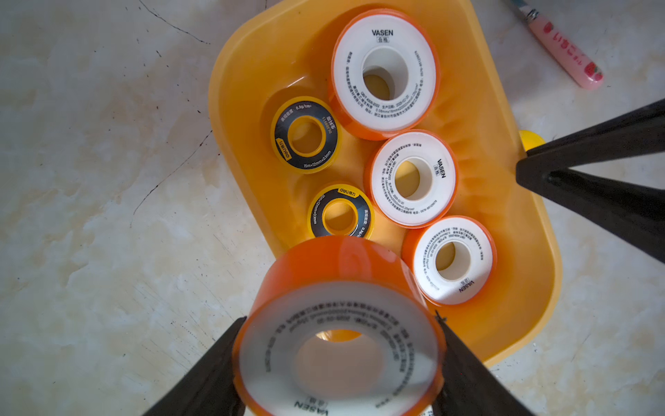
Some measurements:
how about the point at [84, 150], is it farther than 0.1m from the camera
yep

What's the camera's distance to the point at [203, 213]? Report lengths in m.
0.192m

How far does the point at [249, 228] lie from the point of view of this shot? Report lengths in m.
0.196m

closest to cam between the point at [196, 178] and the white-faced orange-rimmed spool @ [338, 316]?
the white-faced orange-rimmed spool @ [338, 316]

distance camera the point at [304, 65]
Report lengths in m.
0.172m

